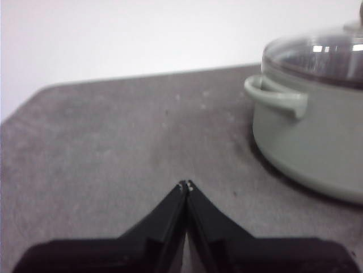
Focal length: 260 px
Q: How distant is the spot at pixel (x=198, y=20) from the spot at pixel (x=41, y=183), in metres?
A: 0.580 m.
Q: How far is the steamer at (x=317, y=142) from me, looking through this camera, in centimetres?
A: 24.8 cm.
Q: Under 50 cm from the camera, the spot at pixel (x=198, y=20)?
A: No.
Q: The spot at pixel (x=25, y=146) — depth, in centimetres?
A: 44.4 cm.
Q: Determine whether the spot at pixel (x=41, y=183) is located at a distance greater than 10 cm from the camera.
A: Yes.
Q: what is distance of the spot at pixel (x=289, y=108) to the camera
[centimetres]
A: 24.6 cm.
